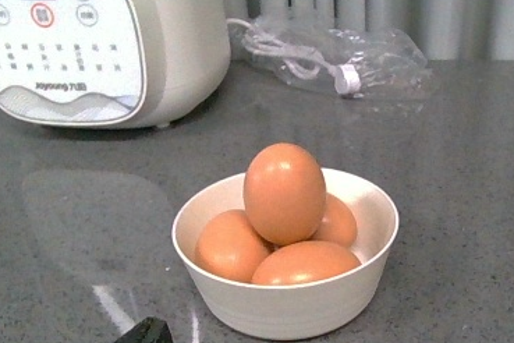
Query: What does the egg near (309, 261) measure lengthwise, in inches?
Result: 1.9 in, roughly.
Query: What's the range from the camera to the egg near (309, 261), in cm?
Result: It's 26.6 cm away.
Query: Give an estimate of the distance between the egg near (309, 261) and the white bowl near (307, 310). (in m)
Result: Somewhere around 0.023 m.
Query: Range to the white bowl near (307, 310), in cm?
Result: The white bowl near (307, 310) sits about 25.7 cm away.
